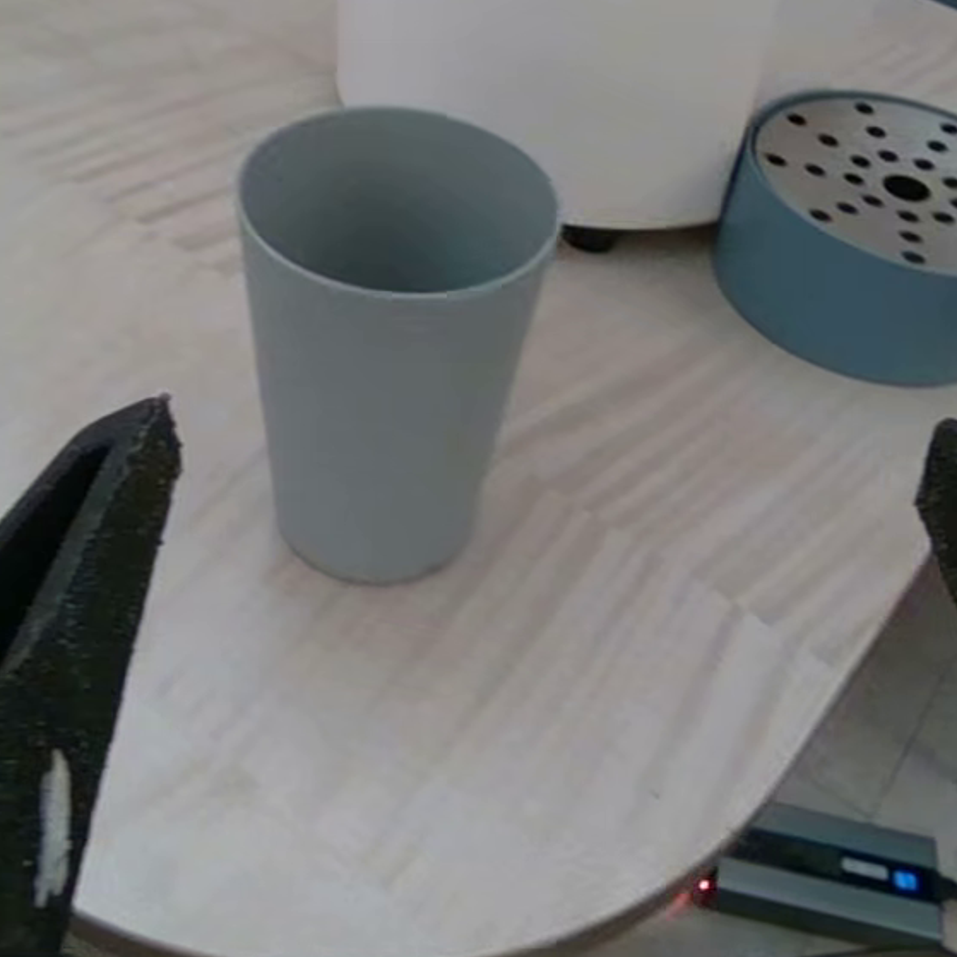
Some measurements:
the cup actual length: 5 in
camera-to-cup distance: 10 in
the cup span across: 3 in
